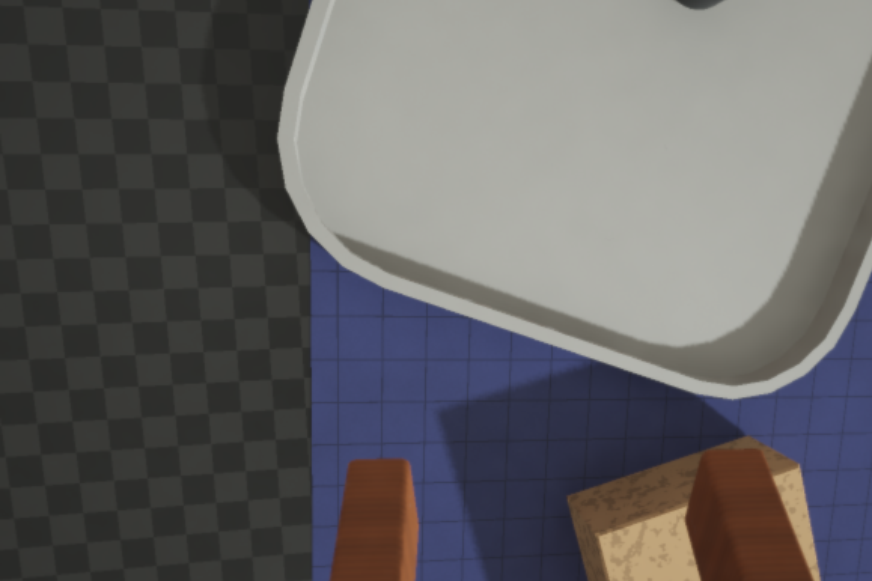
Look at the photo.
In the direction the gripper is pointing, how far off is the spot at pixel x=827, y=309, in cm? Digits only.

10.7

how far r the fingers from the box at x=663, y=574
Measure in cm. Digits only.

11.2

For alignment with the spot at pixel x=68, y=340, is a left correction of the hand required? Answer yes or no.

yes

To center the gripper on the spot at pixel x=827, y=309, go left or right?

right

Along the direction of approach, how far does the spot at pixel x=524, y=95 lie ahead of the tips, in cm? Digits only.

12.9

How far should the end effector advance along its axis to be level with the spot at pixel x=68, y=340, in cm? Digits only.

8.0

